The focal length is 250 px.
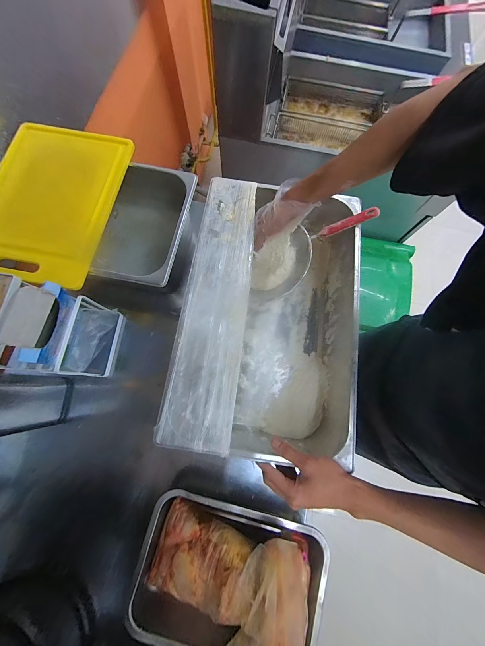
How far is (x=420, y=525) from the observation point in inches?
13.70

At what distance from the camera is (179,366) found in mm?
436

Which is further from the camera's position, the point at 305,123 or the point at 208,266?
the point at 305,123

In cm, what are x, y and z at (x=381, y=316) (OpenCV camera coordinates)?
(50.8, -2.7, 90.3)

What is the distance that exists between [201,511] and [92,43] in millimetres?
2221

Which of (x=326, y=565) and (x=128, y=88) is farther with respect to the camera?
(x=128, y=88)

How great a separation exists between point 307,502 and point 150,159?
1.684m

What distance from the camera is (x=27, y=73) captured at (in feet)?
4.280

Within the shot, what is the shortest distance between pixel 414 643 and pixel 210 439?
481 millimetres

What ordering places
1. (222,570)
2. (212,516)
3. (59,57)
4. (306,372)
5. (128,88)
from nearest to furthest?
1. (222,570)
2. (212,516)
3. (306,372)
4. (128,88)
5. (59,57)

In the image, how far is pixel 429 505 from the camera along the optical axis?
0.361m

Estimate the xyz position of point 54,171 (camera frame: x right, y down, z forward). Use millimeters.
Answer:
(-382, -310, 505)

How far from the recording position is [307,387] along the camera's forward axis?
1.860ft

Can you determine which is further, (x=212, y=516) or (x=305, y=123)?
(x=305, y=123)

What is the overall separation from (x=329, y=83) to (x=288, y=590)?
134.3 centimetres

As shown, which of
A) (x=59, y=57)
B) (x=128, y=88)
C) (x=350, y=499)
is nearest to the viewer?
(x=350, y=499)

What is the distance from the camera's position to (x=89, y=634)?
47.9cm

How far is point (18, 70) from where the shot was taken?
50.56 inches

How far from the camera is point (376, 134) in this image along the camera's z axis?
344 mm

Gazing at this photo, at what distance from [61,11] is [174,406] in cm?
197.6

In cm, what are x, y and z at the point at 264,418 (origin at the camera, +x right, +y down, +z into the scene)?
(4.8, 20.4, 54.8)

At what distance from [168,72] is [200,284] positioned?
1342 millimetres

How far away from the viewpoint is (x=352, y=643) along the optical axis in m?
0.409
